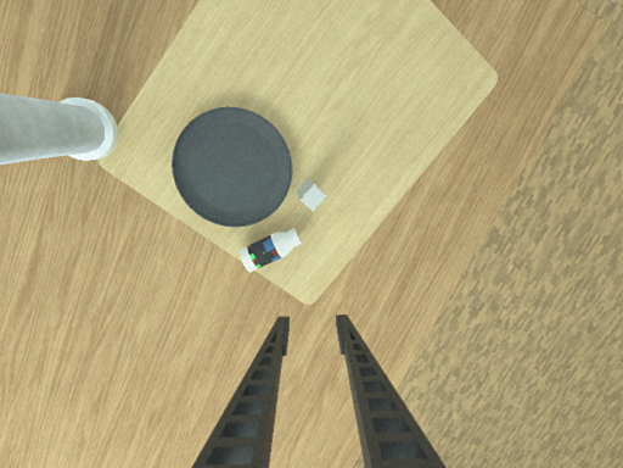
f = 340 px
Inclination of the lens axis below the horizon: 73 degrees
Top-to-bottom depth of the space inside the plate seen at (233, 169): 1.4 cm
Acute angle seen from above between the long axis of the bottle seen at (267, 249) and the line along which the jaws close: 23 degrees
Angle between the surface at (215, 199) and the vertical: 90 degrees
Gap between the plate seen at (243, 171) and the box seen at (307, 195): 1.3 cm
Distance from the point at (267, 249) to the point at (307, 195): 12.5 cm
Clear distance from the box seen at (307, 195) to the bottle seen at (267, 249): 5.0 cm
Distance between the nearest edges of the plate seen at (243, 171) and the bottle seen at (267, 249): 2.8 cm
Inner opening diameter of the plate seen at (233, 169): 18.7 cm
